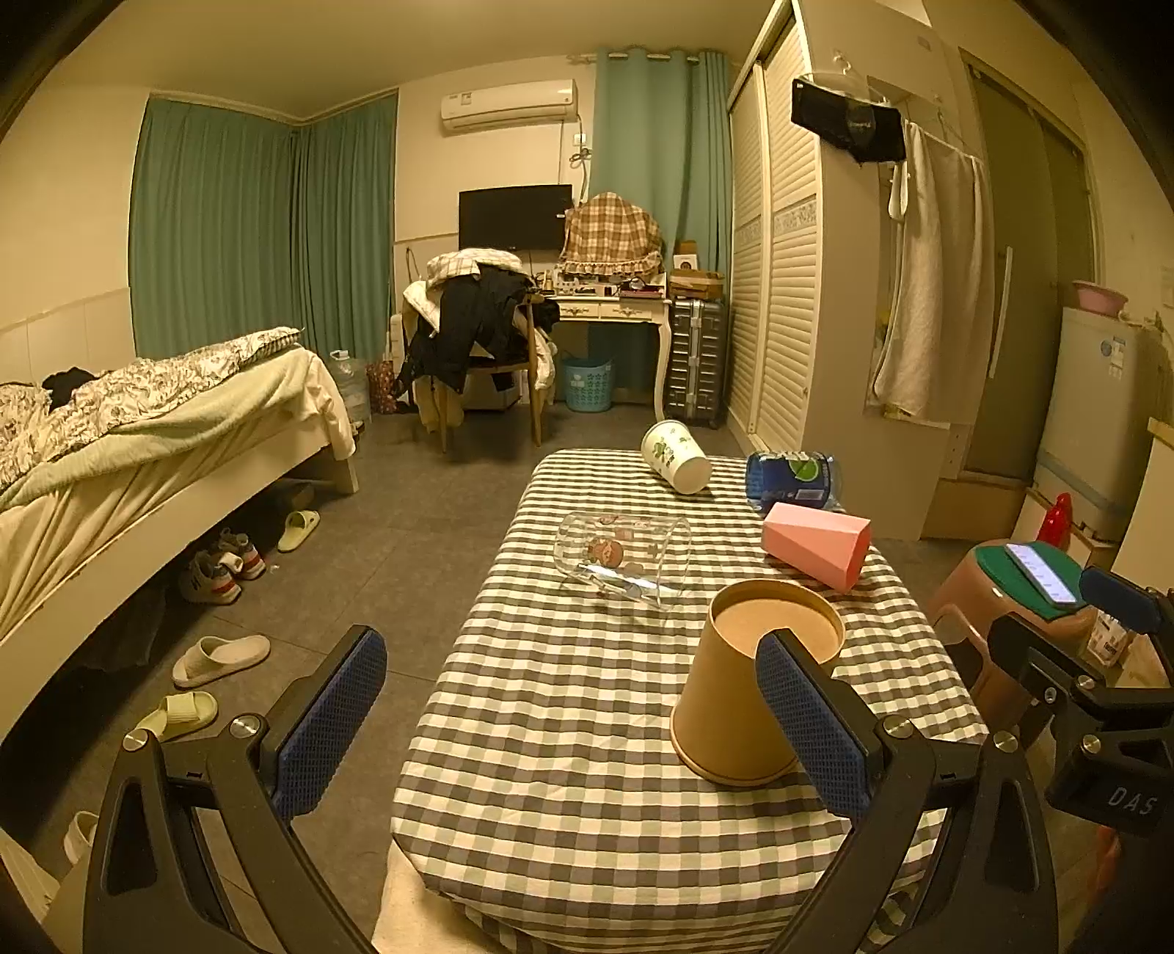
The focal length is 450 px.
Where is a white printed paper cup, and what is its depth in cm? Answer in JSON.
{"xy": [675, 456], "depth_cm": 52.3}
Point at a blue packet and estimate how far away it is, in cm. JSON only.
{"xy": [792, 477], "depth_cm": 46.7}
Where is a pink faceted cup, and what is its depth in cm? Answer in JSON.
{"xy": [814, 543], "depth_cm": 35.0}
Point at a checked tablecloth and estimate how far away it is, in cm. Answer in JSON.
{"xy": [572, 719], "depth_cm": 25.0}
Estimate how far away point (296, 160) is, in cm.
225.6
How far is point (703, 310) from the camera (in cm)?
216.4
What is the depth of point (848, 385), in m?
1.171
